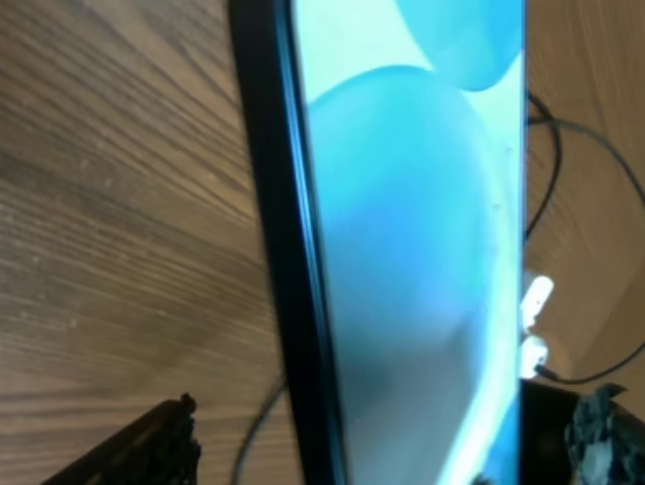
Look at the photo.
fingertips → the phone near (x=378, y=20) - 7 cm
